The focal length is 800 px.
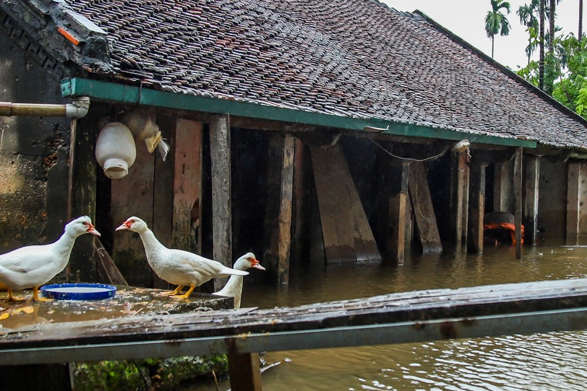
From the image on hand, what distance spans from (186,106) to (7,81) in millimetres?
1881

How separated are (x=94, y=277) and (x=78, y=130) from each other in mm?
1453

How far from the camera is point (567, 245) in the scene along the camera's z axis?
17.5 meters

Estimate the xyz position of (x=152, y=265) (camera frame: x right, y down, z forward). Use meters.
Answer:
(-1.02, 0.52, 6.04)

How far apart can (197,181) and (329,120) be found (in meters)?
1.83

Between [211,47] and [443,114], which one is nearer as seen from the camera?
[211,47]

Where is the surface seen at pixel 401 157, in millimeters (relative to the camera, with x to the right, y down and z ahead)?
(1770, -616, 13168)

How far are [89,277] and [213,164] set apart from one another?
1.92 metres

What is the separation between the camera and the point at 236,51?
409 inches

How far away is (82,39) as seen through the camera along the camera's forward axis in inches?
306

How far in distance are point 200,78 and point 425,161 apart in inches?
275

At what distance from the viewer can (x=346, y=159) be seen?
1416 centimetres

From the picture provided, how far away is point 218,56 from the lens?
9.83m

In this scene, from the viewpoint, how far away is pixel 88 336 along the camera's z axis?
349 cm

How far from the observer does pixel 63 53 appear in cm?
784

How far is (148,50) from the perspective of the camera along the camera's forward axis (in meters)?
8.73

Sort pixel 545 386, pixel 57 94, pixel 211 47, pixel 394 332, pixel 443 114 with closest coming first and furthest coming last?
pixel 394 332
pixel 545 386
pixel 57 94
pixel 211 47
pixel 443 114

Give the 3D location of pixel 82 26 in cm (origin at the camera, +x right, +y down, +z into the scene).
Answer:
(-192, -154, 786)

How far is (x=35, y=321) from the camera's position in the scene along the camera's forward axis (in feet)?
14.9

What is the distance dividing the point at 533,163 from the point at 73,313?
48.5 ft

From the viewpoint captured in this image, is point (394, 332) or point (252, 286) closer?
point (394, 332)

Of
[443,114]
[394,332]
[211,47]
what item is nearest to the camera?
[394,332]

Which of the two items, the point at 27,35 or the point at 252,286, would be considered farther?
the point at 252,286
